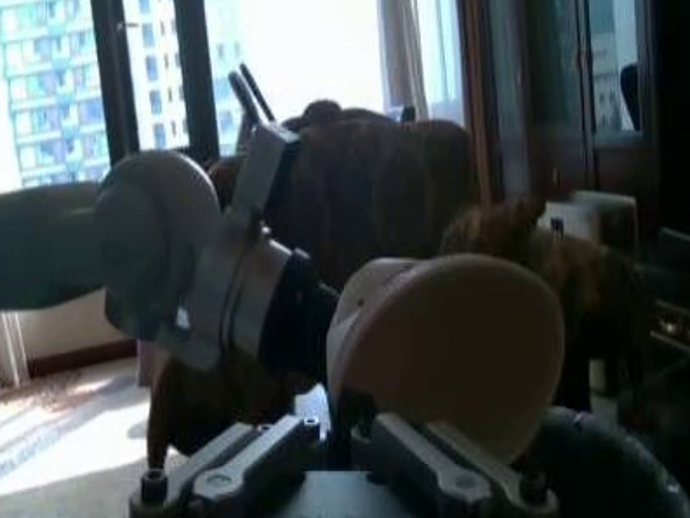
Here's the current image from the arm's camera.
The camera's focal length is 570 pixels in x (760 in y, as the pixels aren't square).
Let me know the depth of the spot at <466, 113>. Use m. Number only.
4.07
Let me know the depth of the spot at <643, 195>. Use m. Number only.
2.55
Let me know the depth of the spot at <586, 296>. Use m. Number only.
1.36
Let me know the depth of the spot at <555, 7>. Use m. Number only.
3.05
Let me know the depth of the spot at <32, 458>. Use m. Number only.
2.78
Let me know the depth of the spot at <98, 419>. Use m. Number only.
3.15
